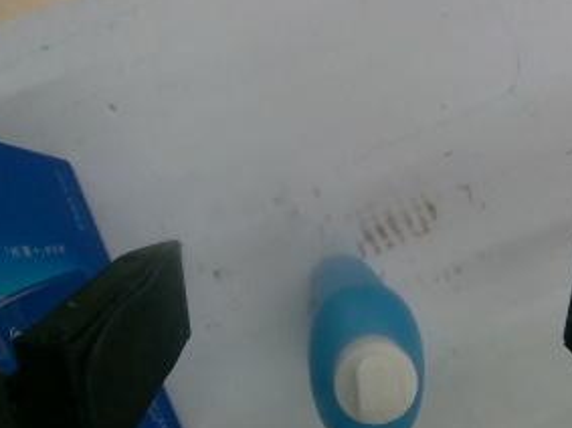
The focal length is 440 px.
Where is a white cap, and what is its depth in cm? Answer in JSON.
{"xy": [374, 374], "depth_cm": 16.9}
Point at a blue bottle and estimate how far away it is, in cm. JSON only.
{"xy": [364, 336], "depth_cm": 18.0}
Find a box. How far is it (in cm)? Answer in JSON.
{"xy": [3, 243], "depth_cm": 23.4}
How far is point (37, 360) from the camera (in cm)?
6.0
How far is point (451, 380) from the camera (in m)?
0.37
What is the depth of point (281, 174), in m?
0.35
